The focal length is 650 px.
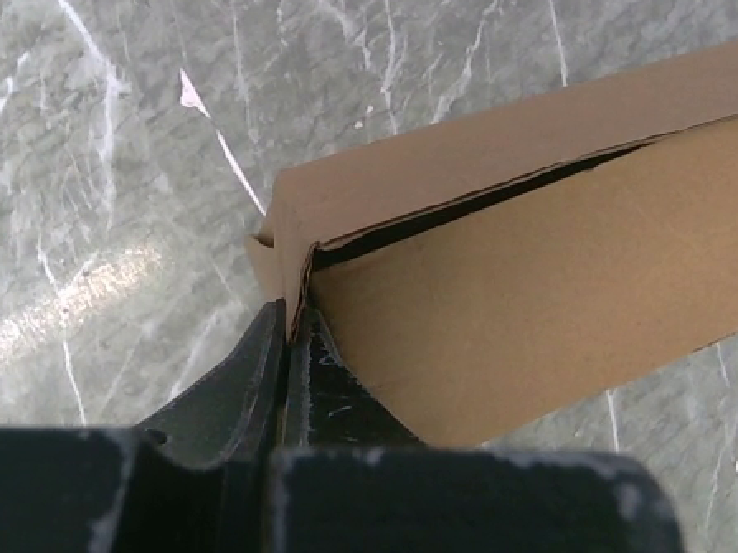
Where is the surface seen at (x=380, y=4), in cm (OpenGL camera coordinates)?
(0.6, 15.0, -35.0)

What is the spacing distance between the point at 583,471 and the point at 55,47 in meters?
0.350

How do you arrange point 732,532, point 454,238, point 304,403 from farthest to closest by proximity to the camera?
point 732,532, point 454,238, point 304,403

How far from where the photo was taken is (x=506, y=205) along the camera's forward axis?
162 millimetres

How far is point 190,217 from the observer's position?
33.0cm

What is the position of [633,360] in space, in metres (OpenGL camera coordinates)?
(0.070, -0.022, -0.178)

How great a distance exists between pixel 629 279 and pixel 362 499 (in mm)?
157

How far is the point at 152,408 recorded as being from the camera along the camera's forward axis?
1.075ft

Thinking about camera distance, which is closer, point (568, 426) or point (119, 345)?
point (119, 345)

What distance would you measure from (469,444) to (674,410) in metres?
0.275

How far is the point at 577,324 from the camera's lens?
17.2 cm

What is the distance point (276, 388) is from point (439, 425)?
0.259 feet

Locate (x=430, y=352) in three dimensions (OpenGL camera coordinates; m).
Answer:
(0.015, -0.019, -0.163)

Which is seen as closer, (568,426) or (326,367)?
(326,367)

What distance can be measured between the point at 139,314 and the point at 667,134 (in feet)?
0.841

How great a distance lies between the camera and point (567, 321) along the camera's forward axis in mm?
171

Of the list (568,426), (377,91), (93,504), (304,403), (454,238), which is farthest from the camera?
(568,426)

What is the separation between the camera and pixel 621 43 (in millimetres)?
383

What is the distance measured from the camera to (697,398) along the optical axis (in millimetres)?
399

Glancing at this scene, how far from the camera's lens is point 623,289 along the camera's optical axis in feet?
0.569

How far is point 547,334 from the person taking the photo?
17.0 cm

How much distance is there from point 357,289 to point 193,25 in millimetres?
235

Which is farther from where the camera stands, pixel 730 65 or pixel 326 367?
pixel 730 65
